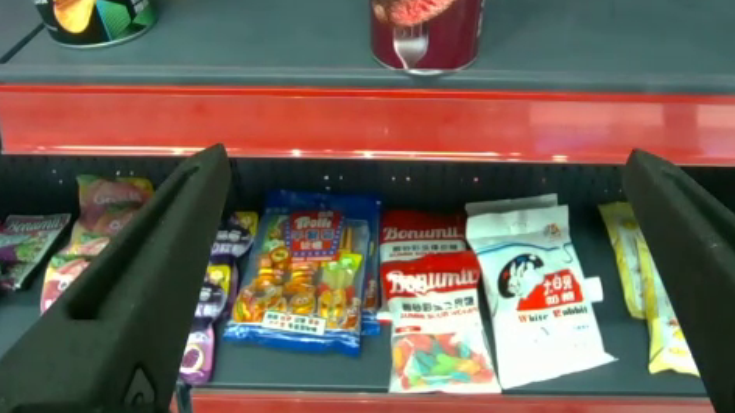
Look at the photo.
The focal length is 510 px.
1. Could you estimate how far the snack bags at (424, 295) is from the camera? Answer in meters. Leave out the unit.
0.618
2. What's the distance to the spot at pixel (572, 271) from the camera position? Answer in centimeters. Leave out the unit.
62.6
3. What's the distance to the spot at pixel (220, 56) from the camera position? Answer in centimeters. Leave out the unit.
30.3
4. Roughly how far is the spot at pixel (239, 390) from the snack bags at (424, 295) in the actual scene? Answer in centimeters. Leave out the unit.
23.9
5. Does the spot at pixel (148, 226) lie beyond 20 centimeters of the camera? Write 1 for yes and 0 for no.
0
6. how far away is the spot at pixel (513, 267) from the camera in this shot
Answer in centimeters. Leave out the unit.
63.2
